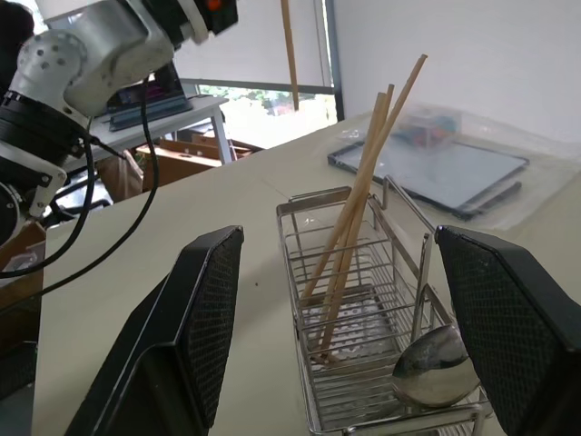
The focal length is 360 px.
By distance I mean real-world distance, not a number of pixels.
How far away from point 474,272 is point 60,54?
29.4cm

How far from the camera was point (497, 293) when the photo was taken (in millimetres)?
72

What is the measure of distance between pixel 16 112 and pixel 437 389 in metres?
0.30

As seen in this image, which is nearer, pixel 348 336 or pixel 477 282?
pixel 477 282

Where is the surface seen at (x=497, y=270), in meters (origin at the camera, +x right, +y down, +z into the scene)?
(0.042, 0.011, 0.072)

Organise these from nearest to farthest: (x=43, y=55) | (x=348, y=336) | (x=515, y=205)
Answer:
(x=43, y=55)
(x=348, y=336)
(x=515, y=205)

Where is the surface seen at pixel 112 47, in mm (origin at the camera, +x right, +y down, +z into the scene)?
(-125, -122, 255)

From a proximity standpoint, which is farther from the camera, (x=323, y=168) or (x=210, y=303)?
(x=323, y=168)

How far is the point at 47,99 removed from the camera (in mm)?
255

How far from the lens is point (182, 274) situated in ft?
0.23

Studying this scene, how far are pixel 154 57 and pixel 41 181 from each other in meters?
0.12

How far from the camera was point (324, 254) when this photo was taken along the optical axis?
0.986 ft

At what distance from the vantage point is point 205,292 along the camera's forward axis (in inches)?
2.69

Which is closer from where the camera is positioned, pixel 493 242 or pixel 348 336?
pixel 493 242

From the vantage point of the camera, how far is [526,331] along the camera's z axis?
63 millimetres

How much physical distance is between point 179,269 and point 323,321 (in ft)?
0.83

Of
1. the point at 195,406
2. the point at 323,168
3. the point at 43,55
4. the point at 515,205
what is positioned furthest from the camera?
the point at 323,168

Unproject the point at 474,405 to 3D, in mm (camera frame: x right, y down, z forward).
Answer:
(78, 78, 147)

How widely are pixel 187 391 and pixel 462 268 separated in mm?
68

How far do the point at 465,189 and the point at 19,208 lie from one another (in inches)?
21.82

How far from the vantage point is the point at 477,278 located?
80 mm

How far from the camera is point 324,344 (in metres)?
0.32

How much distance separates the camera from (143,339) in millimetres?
58
